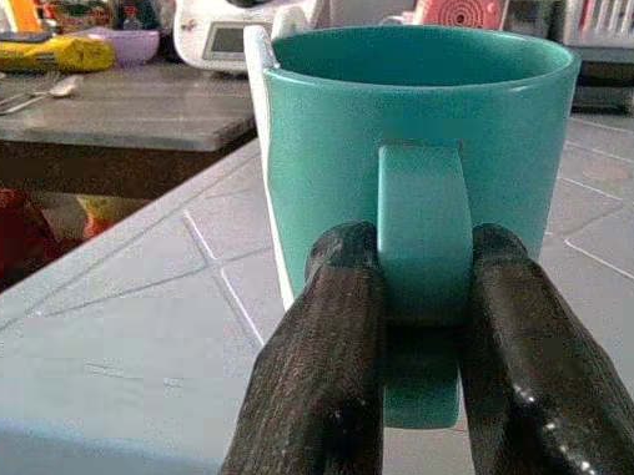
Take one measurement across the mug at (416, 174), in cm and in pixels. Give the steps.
Actual size: about 7.3 cm
Endpoints: (262, 156), (550, 190)
Size in the image = sqrt((550 - 262)^2 + (190 - 156)^2) = 290 px
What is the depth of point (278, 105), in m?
0.109
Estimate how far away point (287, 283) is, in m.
0.142
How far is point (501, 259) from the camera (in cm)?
7.9
